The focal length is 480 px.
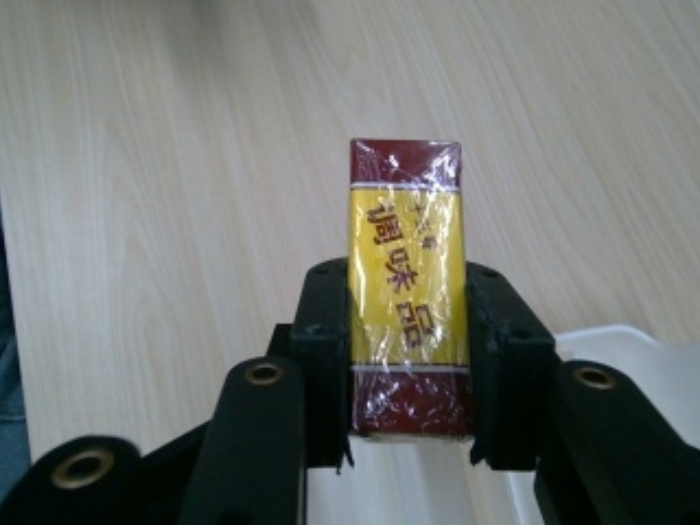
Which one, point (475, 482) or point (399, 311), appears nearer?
point (399, 311)

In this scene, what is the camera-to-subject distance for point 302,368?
76mm

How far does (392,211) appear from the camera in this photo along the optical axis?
0.099 m

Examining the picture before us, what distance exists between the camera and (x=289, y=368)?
0.238 ft

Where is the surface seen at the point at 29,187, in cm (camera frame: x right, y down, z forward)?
(-19.9, -4.7, 29.5)

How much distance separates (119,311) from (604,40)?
43.6cm

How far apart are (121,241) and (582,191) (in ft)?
1.058

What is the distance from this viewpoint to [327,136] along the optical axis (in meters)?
0.336

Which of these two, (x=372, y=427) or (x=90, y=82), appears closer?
(x=372, y=427)

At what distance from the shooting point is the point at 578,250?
1.103 feet

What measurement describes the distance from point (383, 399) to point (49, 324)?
258 mm

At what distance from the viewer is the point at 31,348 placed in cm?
26.7

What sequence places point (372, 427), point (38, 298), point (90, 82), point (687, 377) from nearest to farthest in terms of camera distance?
point (372, 427) → point (687, 377) → point (38, 298) → point (90, 82)

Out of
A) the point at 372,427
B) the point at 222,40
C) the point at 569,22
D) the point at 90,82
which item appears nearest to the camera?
the point at 372,427

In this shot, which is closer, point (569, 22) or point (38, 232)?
point (38, 232)

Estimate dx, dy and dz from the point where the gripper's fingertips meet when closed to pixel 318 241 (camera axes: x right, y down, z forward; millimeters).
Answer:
(-30, -20, 198)

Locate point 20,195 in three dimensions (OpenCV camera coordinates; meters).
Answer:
(-0.203, -0.041, 0.292)

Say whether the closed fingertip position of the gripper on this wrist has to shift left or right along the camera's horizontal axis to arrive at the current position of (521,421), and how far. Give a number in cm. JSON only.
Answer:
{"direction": "right", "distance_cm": 1.8}

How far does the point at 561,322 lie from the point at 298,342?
0.285 metres

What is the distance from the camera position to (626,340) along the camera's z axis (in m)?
0.272

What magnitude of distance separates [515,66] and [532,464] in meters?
0.373

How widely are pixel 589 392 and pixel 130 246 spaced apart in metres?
0.284

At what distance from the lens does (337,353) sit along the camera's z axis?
0.247 feet

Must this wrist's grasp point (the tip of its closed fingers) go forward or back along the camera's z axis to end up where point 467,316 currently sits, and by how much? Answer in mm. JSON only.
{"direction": "back", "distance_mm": 21}

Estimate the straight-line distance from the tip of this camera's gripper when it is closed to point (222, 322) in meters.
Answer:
0.196

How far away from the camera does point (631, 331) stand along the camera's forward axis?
0.267 meters

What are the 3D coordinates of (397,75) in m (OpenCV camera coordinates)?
(0.036, -0.143, 0.362)
